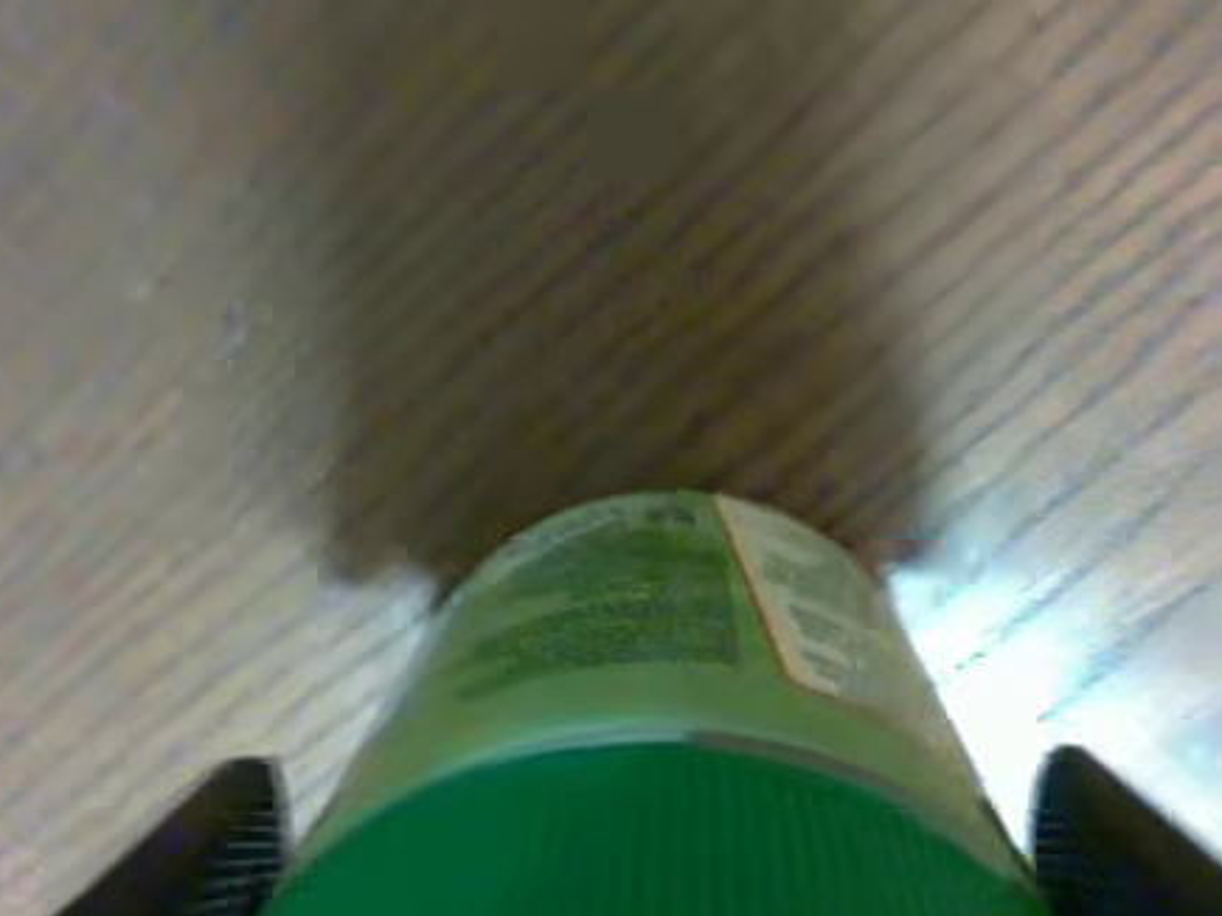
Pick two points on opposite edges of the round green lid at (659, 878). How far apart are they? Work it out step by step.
Actual span ≈ 5.4 cm
Endpoints: (296, 878), (1009, 878)
Span in the image = 1009 - 296 = 713 px
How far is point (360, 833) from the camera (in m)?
0.069
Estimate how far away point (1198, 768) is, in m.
0.129
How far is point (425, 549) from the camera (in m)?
0.122
